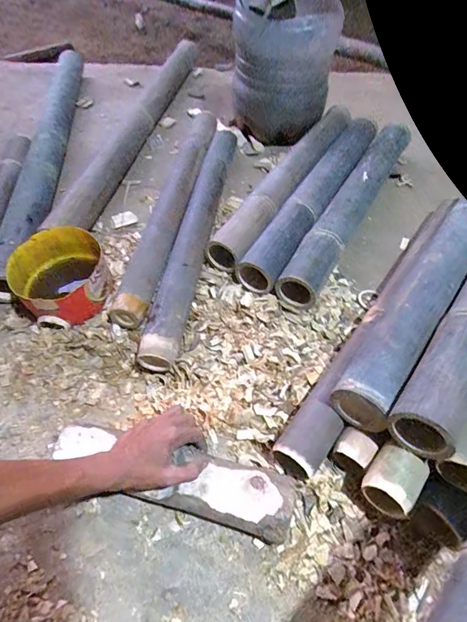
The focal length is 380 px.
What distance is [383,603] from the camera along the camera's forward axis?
1.390ft

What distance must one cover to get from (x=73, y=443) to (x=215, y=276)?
35.2cm

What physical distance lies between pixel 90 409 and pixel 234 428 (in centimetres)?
22.1

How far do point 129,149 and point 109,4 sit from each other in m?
0.596

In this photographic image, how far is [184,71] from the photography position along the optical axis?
95.3 centimetres

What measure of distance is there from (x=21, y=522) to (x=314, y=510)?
1.231 feet

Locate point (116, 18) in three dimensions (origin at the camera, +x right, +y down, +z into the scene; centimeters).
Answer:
(-35.9, -90.1, 115.6)

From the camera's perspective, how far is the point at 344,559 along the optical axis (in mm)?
450

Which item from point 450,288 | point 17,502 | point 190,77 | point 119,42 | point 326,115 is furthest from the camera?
point 119,42

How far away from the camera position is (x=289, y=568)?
453 mm

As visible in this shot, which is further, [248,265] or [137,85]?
[137,85]

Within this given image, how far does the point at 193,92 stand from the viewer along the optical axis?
96.5cm

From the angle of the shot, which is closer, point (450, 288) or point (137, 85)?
point (450, 288)

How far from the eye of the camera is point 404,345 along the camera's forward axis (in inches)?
18.54

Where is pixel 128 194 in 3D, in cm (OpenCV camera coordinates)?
(-22.2, -24.5, 79.0)

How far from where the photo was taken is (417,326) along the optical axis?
0.490m

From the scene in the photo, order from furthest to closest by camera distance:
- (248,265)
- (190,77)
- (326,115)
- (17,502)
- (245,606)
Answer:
1. (190,77)
2. (326,115)
3. (248,265)
4. (245,606)
5. (17,502)

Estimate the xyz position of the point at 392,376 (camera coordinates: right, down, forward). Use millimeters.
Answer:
(192, 79, 452)

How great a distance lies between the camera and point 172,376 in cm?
58.3

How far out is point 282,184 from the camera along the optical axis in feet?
2.386

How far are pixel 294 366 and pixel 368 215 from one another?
385mm

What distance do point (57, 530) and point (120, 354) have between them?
25.1cm
